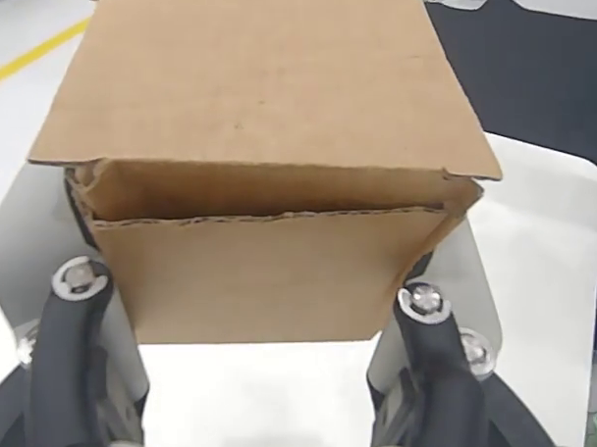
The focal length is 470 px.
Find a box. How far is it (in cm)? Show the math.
Position in the image: (264, 157)
Edges: (32, 148), (490, 148)
Size in pixels = 490 - 32 = 458 px
Physical size ~ 8.4 cm
Depth = focal length * physical size / size in pixels = 470 * 8.4 / 458 = 8.6 cm
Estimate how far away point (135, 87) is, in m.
0.09
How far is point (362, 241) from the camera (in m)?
0.10
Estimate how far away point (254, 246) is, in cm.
9.5
